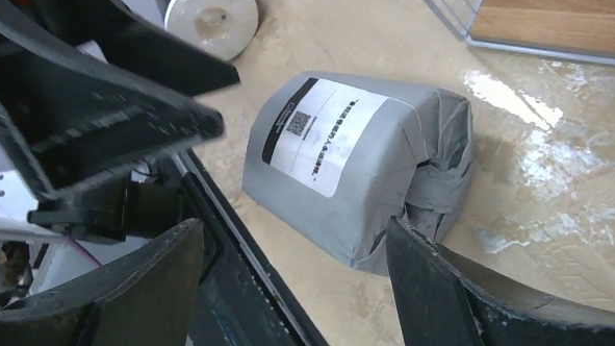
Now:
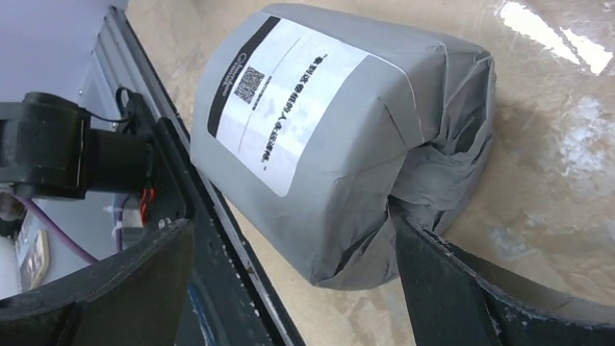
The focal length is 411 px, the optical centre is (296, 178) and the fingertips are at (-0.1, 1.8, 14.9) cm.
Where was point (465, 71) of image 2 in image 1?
[452, 110]
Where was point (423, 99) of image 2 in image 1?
[426, 127]
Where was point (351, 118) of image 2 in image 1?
[379, 140]
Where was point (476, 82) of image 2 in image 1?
[459, 118]
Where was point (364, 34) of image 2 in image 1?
[382, 87]
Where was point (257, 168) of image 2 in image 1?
[308, 180]
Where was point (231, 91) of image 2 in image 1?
[283, 129]
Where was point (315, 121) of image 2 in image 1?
[354, 141]
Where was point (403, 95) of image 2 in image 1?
[413, 123]
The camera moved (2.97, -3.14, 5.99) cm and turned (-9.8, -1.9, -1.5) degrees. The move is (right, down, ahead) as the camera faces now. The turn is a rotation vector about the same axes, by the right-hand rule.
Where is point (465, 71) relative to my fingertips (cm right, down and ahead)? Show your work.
Same point in image 1: (452, 110)
Lens distortion: small
Without the rotation = (452, 110) rotated by (9.8, 1.9, 1.5) degrees = (478, 38)
Parallax in y = 38 − 71 = -33 px
Pixels from centre = 38 − 178 = -140 px
Depth = (focal length × move down − pixels from centre × move ahead) / parallax = (411 × (-3.14) − (-140) × 5.99) / (-33) = (-1290.54 − (-838.6)) / (-33) = -451.94 / (-33) = 13.7 cm
Right of the camera = (x − centre x) × depth / focal length = (465 − 296) × 13.7 / 411 = 5.6 cm
Down from the camera = (y − centre y) × depth / focal length = (71 − 178) × 13.7 / 411 = -3.6 cm
From the fingertips = (right, down, depth) − fingertips = (5.6, -3.6, 13.7) − (-0.1, 1.8, 14.9) = (5.7, -5.4, -1.2) cm
If I closed now, would that point be between the fingertips? no
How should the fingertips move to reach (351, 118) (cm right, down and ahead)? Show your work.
Same point in image 1: (379, 140)
Lens distortion: small
Without the rotation = (379, 140) rotated by (9.8, 1.9, 1.5) degrees = (398, 69)
Parallax in y = 69 − 118 = -49 px
Pixels from centre = 69 − 178 = -109 px
Depth = (focal length × move down − pixels from centre × move ahead) / parallax = (411 × (-3.14) − (-109) × 5.99) / (-49) = (-1290.54 − (-652.91)) / (-49) = -637.63 / (-49) = 13.0 cm
Right of the camera = (x − centre x) × depth / focal length = (351 − 296) × 13.0 / 411 = 1.7 cm
Down from the camera = (y − centre y) × depth / focal length = (118 − 178) × 13.0 / 411 = -1.9 cm
From the fingertips = (right, down, depth) − fingertips = (1.7, -1.9, 13.0) − (-0.1, 1.8, 14.9) = (1.8, -3.7, -1.9) cm
If I closed now, would that point be between the fingertips? no
